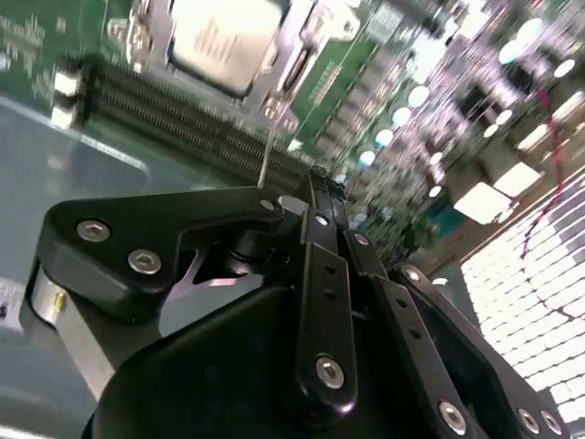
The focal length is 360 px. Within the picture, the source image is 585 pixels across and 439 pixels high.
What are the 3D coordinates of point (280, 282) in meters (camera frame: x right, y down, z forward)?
(-0.003, 0.017, 0.097)

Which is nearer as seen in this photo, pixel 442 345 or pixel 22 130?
pixel 442 345

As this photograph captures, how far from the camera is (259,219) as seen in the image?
0.340 ft

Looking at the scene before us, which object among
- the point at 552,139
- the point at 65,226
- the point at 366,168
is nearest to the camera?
the point at 65,226

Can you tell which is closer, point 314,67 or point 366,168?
point 314,67

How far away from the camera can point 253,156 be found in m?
0.210

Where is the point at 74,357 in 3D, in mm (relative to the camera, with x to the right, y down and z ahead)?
(-43, 28, 71)

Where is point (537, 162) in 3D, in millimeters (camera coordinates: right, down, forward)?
(121, -27, 176)

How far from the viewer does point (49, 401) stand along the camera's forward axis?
0.393 ft

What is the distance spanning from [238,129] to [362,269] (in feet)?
0.404

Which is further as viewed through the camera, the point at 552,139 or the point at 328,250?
the point at 552,139

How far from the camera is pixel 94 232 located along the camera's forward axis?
0.235 feet

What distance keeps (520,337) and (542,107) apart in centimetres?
10.7

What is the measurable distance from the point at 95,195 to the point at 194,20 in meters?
0.099

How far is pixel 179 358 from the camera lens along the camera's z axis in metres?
0.060

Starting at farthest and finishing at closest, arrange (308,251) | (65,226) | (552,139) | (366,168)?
(366,168) > (552,139) > (308,251) > (65,226)

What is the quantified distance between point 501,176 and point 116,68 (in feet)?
0.651

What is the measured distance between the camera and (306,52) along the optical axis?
0.544ft

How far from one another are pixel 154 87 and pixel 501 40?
0.166 metres

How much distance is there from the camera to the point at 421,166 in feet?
0.672

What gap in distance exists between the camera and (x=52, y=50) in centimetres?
18.1

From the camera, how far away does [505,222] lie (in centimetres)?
18.3

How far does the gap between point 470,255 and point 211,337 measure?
6.77 inches
